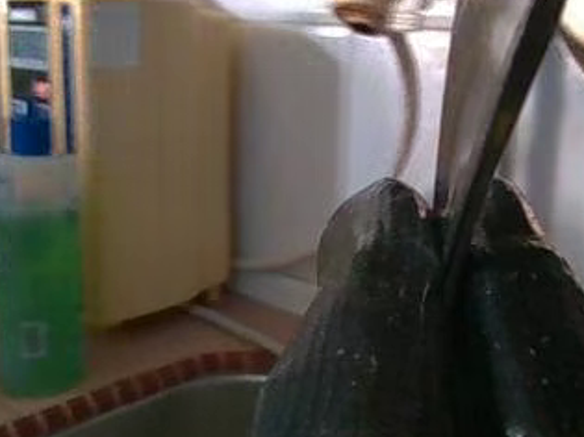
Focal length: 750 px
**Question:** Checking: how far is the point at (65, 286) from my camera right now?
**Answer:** Close to 55.4 centimetres.

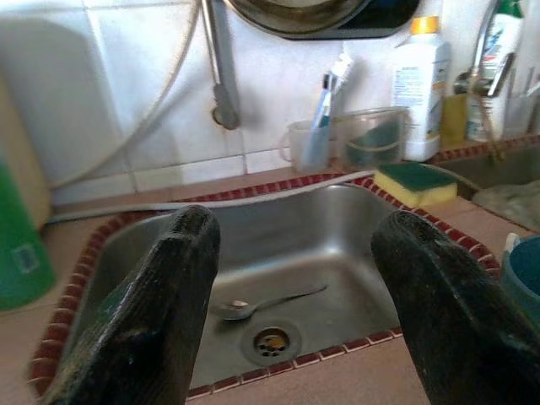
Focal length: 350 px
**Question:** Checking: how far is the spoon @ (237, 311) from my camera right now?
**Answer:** Close to 51.5 centimetres.

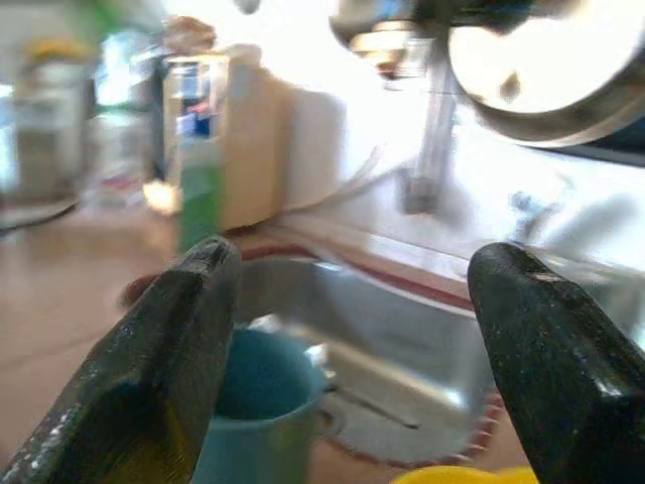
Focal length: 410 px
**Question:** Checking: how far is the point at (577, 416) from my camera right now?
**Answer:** Close to 6.1 centimetres.

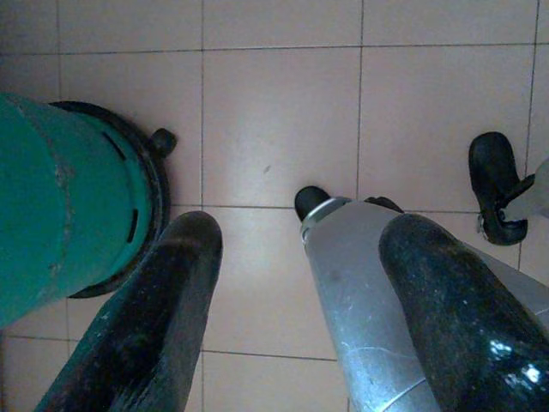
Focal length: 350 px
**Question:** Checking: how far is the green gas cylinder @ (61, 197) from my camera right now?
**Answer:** Close to 37.6 centimetres.

